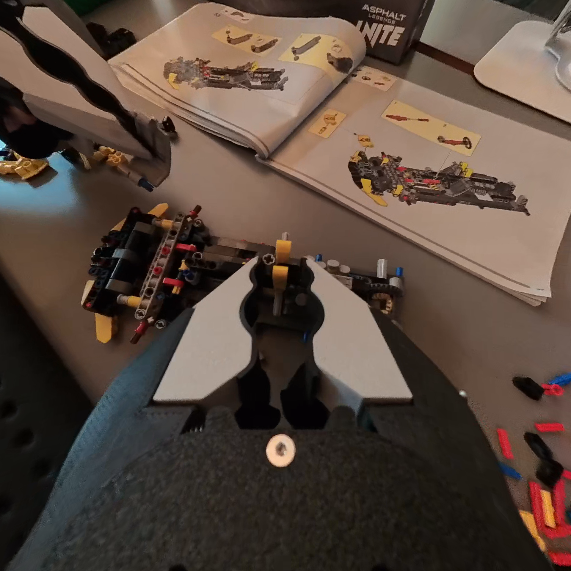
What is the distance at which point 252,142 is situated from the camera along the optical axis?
0.739ft

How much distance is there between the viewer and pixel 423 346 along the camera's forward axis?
175mm

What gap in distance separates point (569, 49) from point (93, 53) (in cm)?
50.0

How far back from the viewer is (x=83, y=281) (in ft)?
0.646

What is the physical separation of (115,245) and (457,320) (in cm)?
26.7

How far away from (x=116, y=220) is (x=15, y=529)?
0.209m

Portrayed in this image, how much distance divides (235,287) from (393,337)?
0.066 m

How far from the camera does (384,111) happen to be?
0.259 meters

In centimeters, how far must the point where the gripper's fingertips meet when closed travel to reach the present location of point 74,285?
17.7

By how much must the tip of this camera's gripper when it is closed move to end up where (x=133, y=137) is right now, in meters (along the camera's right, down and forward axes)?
(-0.098, -0.081, 0.004)

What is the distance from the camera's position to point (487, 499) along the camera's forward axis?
4.6cm

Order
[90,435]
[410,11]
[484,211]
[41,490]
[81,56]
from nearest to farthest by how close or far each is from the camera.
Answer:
[90,435] → [41,490] → [81,56] → [484,211] → [410,11]

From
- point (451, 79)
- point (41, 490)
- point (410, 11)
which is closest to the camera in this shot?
point (41, 490)

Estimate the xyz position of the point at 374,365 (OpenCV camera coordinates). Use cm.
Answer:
(2.7, 2.4, 7.2)

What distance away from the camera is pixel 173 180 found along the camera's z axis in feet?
0.768

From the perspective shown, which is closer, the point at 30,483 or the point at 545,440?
the point at 30,483

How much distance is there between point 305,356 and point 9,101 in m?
0.236

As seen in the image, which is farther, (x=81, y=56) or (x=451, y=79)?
(x=451, y=79)

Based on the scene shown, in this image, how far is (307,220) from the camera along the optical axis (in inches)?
8.49

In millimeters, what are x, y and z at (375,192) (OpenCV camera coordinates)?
(84, -87, 223)

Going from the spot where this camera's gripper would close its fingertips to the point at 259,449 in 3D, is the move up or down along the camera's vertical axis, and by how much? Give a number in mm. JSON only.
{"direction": "down", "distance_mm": 49}

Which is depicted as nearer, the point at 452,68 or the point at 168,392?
the point at 168,392

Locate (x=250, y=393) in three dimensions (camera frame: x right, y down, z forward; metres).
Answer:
(-0.024, 0.075, 0.165)

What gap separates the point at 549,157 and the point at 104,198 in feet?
1.422

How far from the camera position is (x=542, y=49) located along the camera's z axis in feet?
0.965

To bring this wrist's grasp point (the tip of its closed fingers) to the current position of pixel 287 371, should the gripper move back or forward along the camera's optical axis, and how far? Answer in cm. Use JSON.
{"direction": "forward", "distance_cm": 1.9}

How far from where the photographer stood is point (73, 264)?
20.3 cm
